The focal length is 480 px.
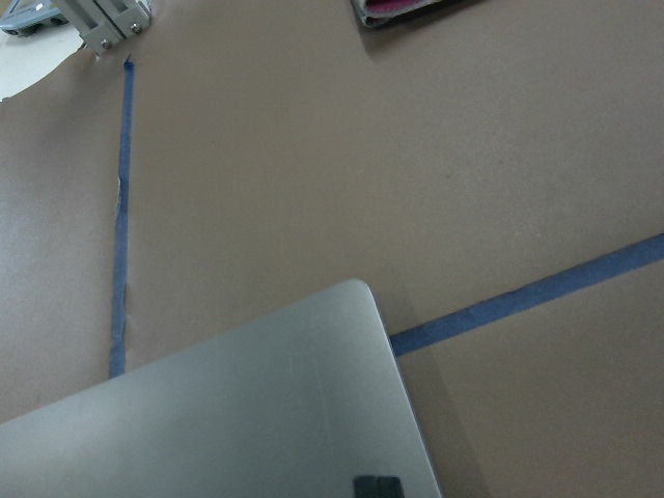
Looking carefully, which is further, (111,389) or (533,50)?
(533,50)

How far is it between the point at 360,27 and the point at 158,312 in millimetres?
233

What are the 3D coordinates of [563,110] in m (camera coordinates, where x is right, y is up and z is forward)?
(0.115, 0.068, 0.239)

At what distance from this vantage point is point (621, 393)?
6.68 inches

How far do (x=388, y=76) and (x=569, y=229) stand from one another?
151 mm

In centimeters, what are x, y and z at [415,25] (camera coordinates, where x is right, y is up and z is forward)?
(5.4, 14.6, 31.5)

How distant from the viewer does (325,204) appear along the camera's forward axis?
0.265 metres

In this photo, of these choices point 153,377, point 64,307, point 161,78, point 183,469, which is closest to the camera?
point 183,469

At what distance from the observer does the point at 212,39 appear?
402mm

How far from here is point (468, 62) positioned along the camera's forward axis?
0.918 ft

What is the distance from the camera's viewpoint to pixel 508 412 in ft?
0.590

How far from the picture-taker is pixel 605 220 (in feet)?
0.667

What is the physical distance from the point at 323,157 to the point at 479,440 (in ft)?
0.574

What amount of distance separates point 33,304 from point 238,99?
195 millimetres

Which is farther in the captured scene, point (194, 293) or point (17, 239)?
point (17, 239)

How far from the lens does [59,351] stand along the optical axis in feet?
0.927

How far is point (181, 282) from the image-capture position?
0.275 meters

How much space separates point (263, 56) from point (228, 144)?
8.6cm

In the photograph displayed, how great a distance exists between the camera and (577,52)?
255 millimetres

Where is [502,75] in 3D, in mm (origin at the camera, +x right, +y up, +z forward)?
(94, 95, 265)

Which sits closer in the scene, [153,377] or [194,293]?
[153,377]

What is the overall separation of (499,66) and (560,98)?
0.042 metres

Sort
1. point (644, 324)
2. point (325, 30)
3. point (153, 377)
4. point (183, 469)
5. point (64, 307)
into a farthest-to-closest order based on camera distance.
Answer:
point (325, 30) → point (64, 307) → point (153, 377) → point (183, 469) → point (644, 324)
